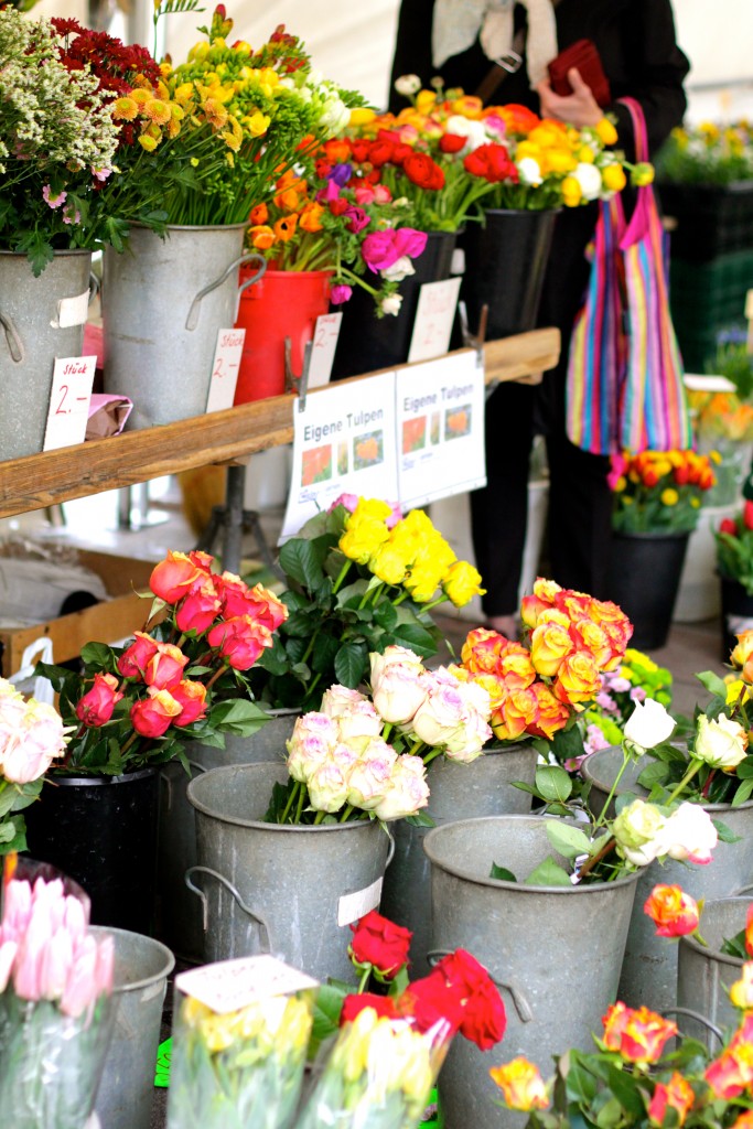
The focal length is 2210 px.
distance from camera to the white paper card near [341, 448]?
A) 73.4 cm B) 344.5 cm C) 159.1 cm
B) 344.5 cm
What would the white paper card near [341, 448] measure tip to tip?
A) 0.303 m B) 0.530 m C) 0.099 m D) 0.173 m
A) 0.303 m
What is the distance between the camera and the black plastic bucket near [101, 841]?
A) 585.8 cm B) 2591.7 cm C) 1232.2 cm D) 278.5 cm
D) 278.5 cm
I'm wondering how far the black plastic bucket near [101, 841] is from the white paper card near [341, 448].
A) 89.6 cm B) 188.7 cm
A) 89.6 cm
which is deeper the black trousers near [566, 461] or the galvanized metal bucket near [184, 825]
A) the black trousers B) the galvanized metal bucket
A) the black trousers
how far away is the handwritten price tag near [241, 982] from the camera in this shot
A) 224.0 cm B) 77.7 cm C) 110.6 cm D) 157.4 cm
A) 224.0 cm
